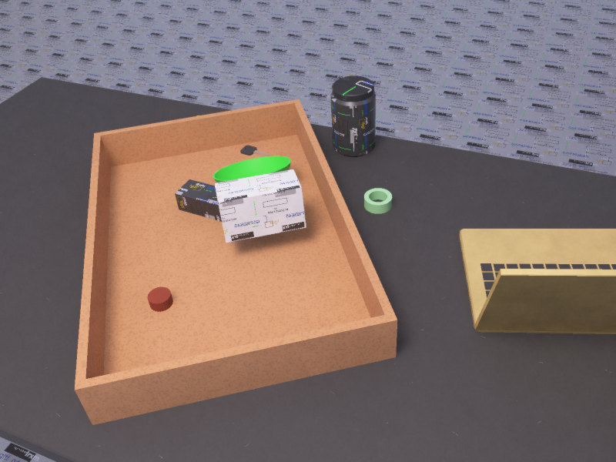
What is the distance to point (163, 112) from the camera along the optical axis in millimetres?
1387

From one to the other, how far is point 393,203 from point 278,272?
9.95 inches

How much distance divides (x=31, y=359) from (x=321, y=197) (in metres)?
0.530

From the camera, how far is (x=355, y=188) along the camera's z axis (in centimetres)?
113.1

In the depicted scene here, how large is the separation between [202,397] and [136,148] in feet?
1.943

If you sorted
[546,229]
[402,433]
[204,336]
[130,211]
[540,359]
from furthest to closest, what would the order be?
1. [130,211]
2. [546,229]
3. [204,336]
4. [540,359]
5. [402,433]

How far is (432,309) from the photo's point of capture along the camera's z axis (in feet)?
2.948

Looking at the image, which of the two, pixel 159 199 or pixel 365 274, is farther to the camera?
pixel 159 199

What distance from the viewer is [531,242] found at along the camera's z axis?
97.6cm

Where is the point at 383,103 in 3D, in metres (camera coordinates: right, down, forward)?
(0.335, -0.568, 2.788)

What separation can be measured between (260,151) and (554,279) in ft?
2.265

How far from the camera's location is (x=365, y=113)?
1.144 m

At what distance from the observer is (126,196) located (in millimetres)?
1151

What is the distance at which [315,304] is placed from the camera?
3.008 ft

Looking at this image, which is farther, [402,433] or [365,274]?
[365,274]

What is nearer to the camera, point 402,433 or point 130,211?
point 402,433

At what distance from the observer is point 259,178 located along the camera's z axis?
3.222ft

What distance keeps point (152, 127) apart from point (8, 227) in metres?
0.315

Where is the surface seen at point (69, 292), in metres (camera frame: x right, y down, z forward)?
(-0.371, 0.096, 0.972)

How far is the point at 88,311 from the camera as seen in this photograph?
83.6 cm

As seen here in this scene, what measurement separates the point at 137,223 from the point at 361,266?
0.428 metres

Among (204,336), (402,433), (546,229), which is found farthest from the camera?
(546,229)

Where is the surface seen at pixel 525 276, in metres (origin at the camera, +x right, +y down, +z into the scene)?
(0.240, 0.051, 0.690)
